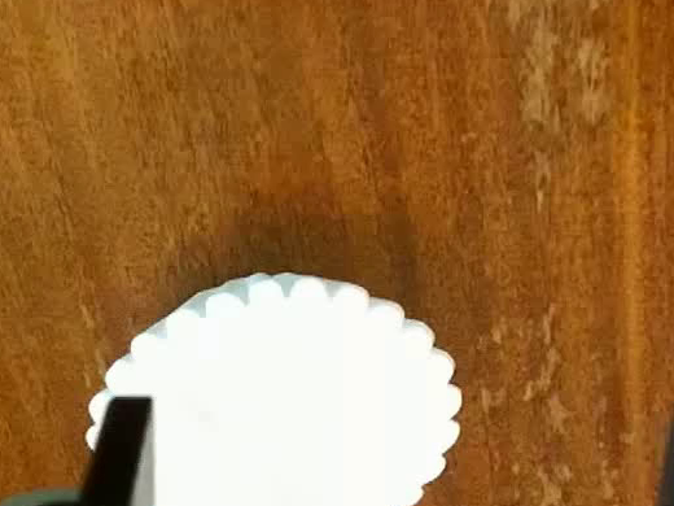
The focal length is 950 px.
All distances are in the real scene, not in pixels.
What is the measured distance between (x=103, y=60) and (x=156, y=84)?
22 millimetres

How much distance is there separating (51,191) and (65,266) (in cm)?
3.4

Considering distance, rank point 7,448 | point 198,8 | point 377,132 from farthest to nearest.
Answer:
point 7,448 → point 377,132 → point 198,8

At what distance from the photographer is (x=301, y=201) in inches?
15.83

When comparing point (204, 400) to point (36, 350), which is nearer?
point (204, 400)

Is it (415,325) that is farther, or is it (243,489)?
(243,489)

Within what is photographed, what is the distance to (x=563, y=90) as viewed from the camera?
40.1cm

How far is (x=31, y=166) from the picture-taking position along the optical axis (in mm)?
375

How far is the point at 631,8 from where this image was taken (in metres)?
0.392

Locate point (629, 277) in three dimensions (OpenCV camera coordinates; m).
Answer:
(0.130, 0.012, 0.446)

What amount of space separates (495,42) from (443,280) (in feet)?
0.342

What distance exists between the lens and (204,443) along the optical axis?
391 millimetres

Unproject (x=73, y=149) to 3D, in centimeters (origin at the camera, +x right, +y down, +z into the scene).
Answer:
(-10.5, -4.1, 37.5)

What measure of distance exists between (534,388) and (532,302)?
0.047 m

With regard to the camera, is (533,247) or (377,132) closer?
(377,132)

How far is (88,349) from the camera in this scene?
1.357 feet

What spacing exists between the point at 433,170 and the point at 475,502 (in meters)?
0.185

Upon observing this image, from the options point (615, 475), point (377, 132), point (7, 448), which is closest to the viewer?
point (377, 132)

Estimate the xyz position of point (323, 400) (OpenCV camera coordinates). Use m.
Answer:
(-0.006, 0.060, 0.388)

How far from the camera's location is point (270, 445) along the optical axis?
396 millimetres

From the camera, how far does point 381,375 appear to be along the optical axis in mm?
385

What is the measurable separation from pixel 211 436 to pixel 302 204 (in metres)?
0.104

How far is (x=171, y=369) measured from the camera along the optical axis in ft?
1.203
